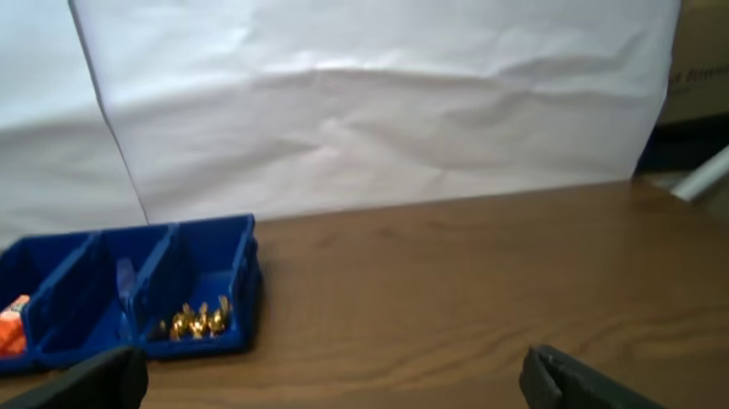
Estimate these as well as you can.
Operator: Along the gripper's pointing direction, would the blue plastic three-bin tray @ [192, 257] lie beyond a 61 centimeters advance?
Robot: no
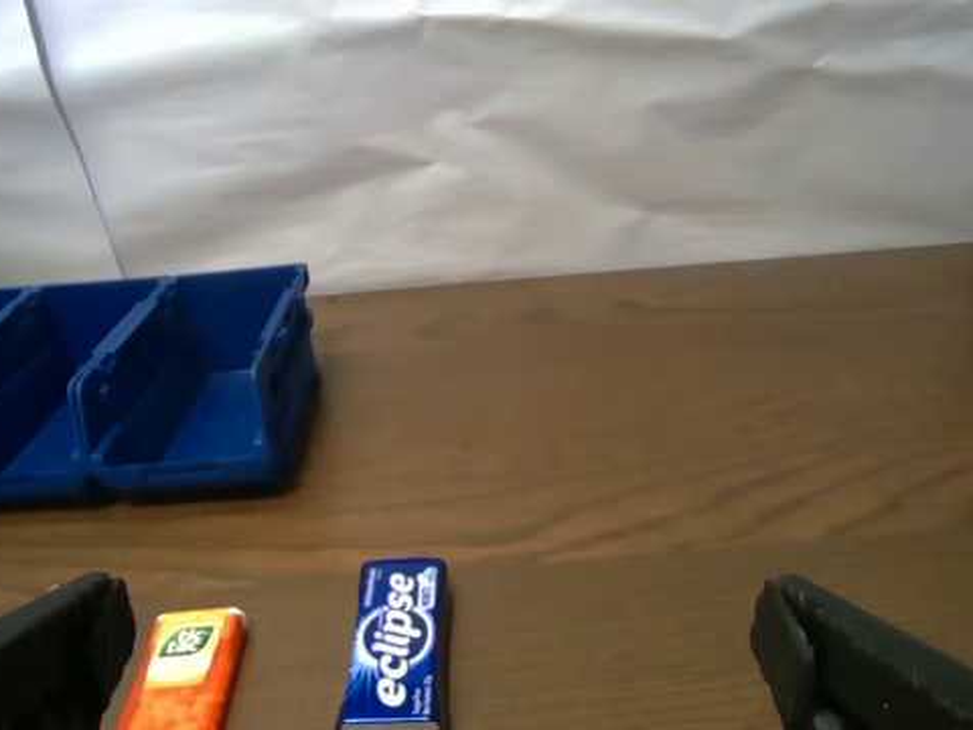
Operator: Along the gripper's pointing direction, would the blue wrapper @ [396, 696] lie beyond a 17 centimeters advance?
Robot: no
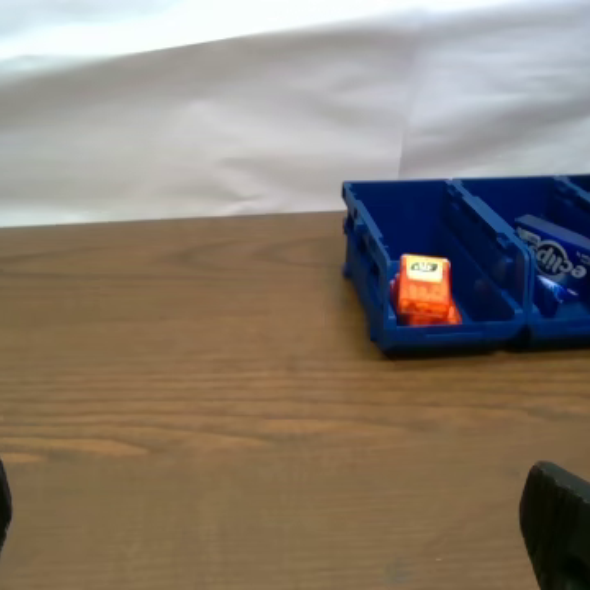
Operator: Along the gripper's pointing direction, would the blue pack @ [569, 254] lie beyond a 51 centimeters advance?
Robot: no
